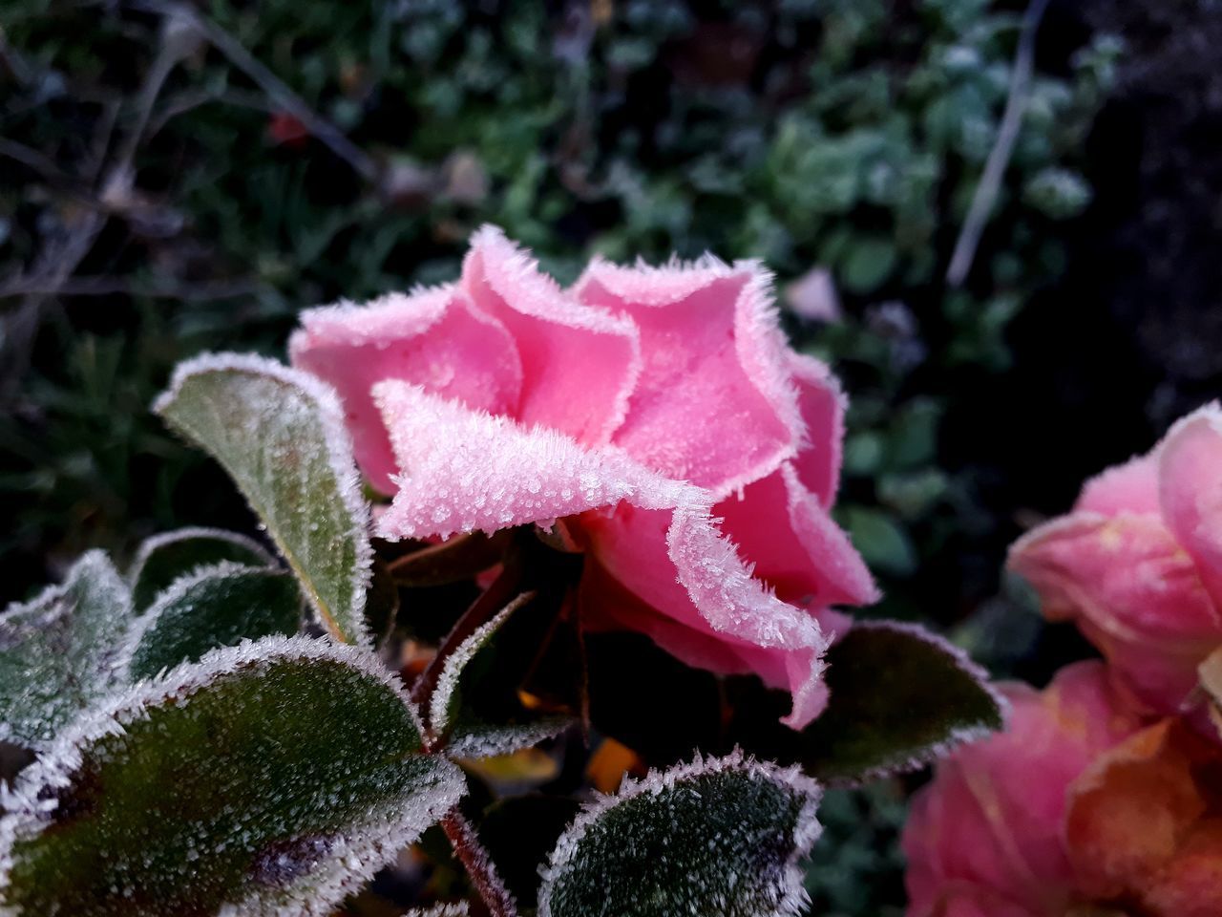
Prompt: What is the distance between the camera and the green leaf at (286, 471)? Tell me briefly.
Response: Depth: 13.0 cm.

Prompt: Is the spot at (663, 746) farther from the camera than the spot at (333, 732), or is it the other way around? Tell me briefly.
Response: The more distant is the spot at (663, 746).

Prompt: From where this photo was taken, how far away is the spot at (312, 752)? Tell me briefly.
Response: Maybe 11.3 cm.

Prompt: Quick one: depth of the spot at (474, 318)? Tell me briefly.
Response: That's 14.1 cm.

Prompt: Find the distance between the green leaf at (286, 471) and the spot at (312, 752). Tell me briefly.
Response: Roughly 3.3 cm.

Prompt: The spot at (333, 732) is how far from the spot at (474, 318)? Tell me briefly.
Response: Close to 5.4 cm.

